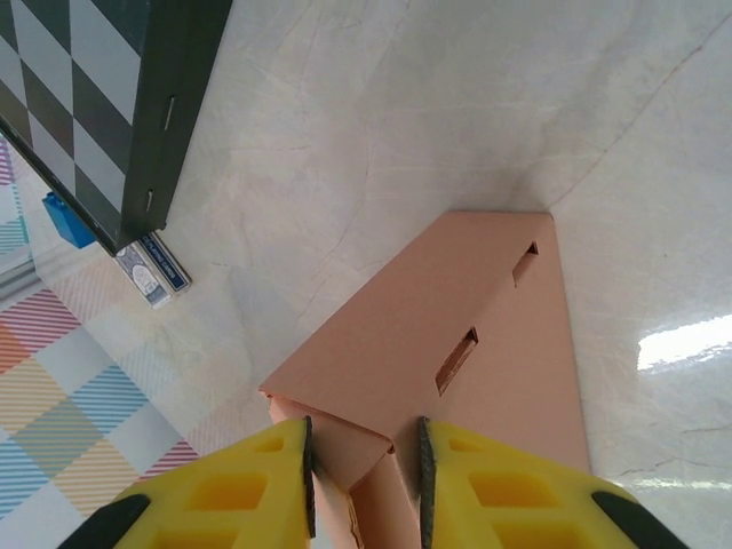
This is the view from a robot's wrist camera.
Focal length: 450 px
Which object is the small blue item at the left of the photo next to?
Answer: A small printed box
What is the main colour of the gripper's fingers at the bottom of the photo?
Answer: The gripper's fingers are mainly yellow.
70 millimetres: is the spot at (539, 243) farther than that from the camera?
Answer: Yes.
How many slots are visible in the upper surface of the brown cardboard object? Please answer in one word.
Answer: Two
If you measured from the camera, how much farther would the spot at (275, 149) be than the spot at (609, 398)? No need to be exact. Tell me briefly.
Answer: 37 millimetres.
